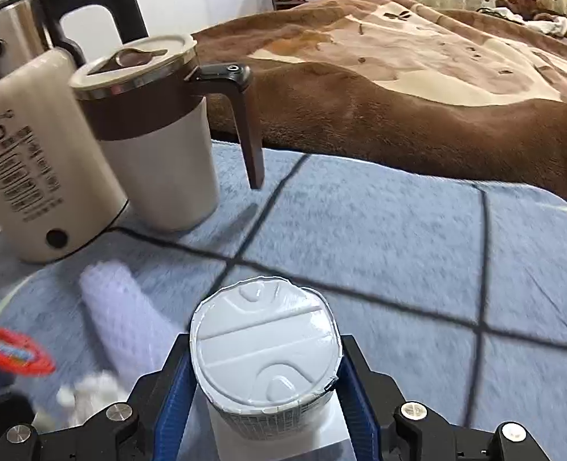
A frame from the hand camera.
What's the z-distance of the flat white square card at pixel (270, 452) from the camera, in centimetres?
12.2cm.
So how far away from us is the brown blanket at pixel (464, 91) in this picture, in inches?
20.6in.
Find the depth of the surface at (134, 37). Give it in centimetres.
23.8cm.
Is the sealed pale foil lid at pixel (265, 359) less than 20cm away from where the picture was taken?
Yes.
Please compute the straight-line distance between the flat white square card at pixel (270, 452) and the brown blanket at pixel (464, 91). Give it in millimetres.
617mm.
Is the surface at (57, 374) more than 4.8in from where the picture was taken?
Yes.
